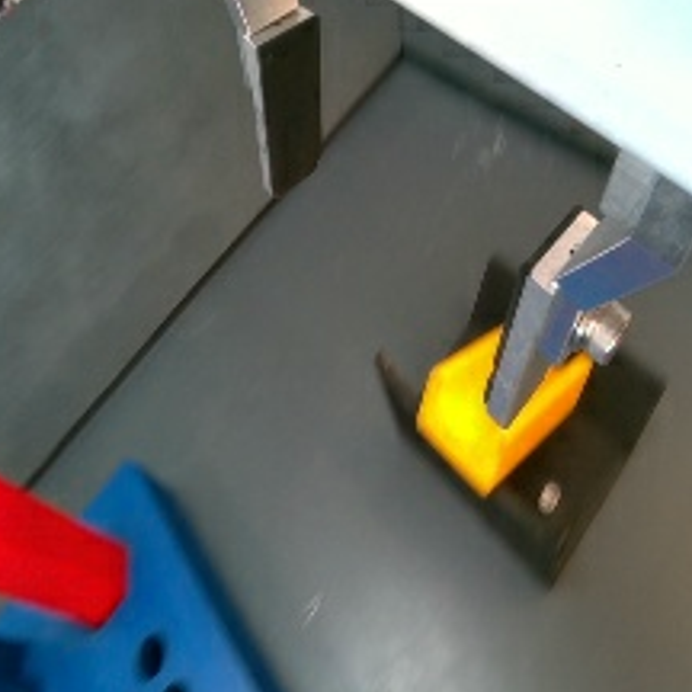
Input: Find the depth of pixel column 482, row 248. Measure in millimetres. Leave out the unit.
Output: 386
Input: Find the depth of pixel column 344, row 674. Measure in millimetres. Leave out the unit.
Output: 292
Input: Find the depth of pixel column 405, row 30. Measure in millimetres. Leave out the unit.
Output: 489
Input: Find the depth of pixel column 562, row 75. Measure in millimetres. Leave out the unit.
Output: 74
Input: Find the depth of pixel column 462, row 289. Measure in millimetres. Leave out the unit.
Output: 375
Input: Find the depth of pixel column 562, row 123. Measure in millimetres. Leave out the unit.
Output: 396
